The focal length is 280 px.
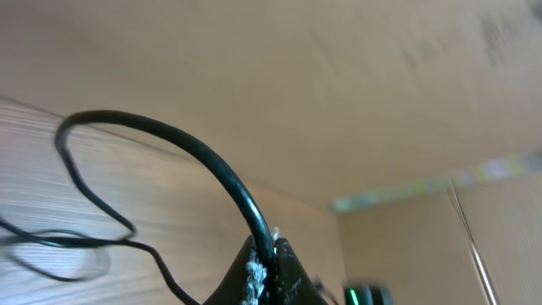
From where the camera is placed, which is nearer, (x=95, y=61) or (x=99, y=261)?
(x=95, y=61)

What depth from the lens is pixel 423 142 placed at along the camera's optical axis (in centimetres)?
67.2

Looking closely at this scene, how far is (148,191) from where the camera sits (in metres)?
0.574

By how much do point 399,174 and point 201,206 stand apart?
0.610 metres

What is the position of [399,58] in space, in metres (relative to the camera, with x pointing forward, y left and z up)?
(0.415, -0.194, 0.144)

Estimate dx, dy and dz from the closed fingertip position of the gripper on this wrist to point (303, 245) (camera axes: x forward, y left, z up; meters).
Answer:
(0.831, -0.108, -0.277)

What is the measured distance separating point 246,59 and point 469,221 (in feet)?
2.913

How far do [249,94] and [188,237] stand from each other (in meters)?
0.348

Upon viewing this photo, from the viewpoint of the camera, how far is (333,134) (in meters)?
0.613

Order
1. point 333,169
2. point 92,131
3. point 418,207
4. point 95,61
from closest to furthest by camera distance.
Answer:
point 95,61
point 92,131
point 333,169
point 418,207

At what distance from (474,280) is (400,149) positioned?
1.639ft

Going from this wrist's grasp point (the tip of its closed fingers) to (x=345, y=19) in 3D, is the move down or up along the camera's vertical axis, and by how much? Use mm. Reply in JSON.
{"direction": "up", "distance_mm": 205}

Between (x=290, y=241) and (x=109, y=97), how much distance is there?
2.160 feet

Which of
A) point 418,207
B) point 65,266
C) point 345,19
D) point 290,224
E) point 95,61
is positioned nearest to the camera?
point 345,19

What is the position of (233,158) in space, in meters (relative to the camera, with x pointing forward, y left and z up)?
(0.693, 0.097, -0.013)

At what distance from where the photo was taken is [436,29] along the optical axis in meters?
0.371

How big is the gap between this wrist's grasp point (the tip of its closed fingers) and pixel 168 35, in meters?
0.352

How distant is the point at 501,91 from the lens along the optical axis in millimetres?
501

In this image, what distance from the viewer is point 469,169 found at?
0.861 m

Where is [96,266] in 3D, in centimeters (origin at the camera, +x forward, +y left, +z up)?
(45.8, 29.5, -19.1)

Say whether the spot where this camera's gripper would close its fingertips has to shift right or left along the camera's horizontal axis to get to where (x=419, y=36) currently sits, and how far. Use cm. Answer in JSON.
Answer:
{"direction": "right", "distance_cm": 20.7}

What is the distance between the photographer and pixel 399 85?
0.472m

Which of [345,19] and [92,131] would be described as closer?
[345,19]

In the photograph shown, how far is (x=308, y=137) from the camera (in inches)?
24.53

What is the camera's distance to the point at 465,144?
2.278 ft

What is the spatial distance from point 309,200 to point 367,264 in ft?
1.084
